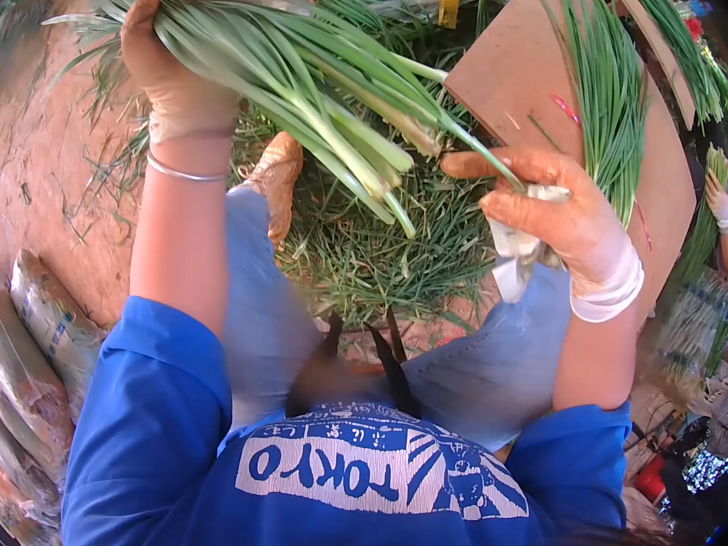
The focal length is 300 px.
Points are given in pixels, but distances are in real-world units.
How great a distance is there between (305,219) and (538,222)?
62.8cm

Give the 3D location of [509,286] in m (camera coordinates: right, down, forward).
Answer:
(0.096, 0.009, 0.181)

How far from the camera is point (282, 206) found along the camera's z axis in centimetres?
63.7

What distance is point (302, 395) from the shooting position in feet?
1.103

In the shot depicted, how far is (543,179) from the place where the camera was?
14.9 centimetres

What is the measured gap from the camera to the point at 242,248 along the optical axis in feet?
0.947

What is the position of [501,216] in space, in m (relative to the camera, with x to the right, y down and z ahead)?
(0.076, -0.031, 0.151)

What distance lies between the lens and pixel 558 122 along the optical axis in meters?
0.293

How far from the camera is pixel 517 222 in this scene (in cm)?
14.9

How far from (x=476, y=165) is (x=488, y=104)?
0.186m

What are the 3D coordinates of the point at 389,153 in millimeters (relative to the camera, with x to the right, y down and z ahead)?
(14, -61, 145)

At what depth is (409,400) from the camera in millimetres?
332

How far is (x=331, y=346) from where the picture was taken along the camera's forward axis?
1.342ft

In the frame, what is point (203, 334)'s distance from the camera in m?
0.212
